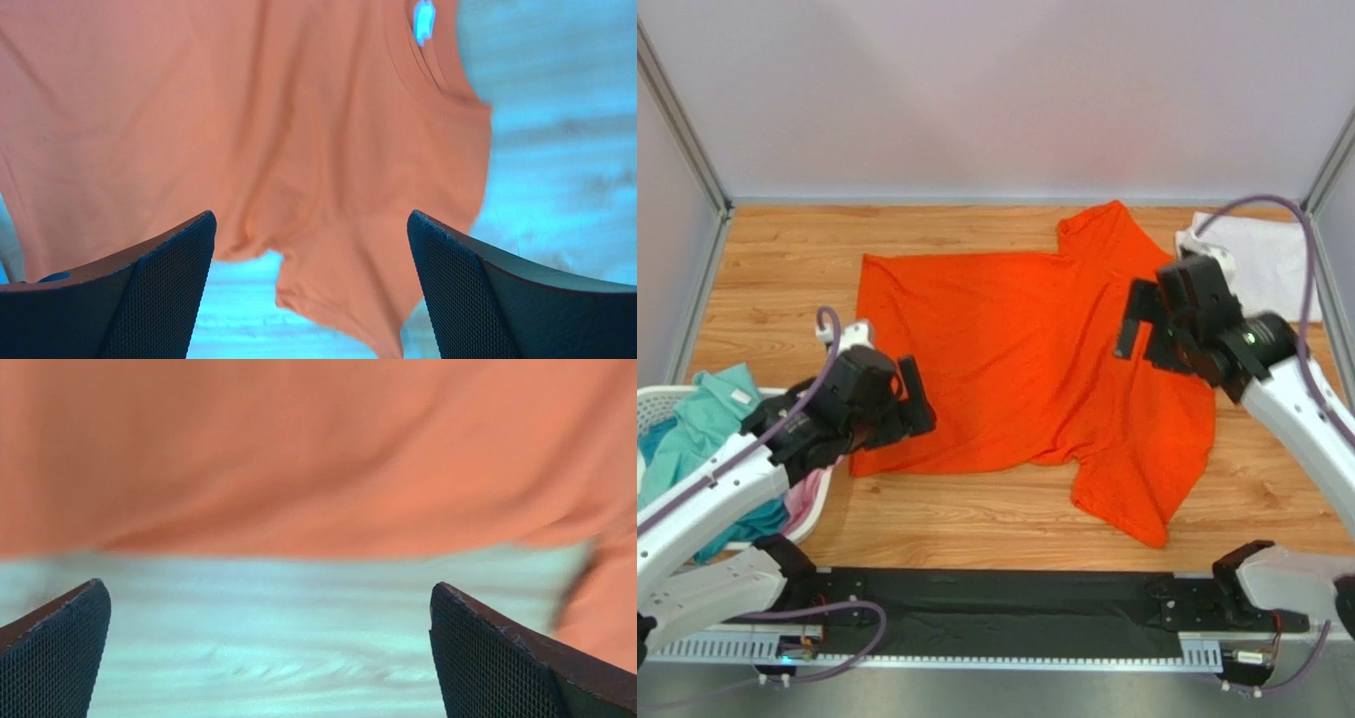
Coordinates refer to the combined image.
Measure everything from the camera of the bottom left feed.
Distance of the spot at pixel (581, 557) from camera < 0.3 m?
[1] Yes
[2] No
Answer: [2] No
What's the distance from my viewpoint to the spot at pixel (152, 648)?
[1] 0.534 m
[2] 0.264 m
Answer: [2] 0.264 m
What's the difference between how far the spot at pixel (591, 509) is and how far the spot at pixel (497, 694) is from the camera?
[1] 0.251 m
[2] 0.461 m
Answer: [1] 0.251 m
Could you work out the distance between the spot at pixel (123, 639) and the spot at pixel (168, 666)?
[1] 0.038 m
[2] 0.027 m
[3] 0.054 m
Answer: [2] 0.027 m
How far is the spot at pixel (315, 513) from where the picture was taken?
[1] 1.135 m
[2] 2.278 m
[3] 0.566 m
[4] 0.282 m
Answer: [4] 0.282 m
How far does the camera sit from the spot at pixel (168, 666)?
[1] 0.578 m
[2] 0.270 m
[3] 0.126 m
[4] 1.236 m
Answer: [2] 0.270 m
distance camera the spot at pixel (123, 639)
[1] 0.257 m
[2] 0.487 m
Answer: [1] 0.257 m
